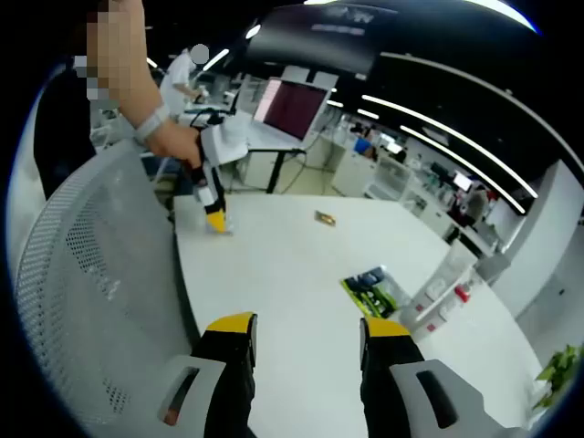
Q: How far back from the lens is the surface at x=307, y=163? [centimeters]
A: About 358.5 centimeters.
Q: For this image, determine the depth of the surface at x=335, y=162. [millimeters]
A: About 3686 millimeters.
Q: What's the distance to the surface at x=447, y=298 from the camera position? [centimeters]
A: About 25.3 centimeters.
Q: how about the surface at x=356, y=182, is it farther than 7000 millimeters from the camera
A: Nope.
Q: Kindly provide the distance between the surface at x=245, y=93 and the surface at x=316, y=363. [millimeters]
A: About 4748 millimeters.
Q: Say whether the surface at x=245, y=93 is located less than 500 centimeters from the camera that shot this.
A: Yep.
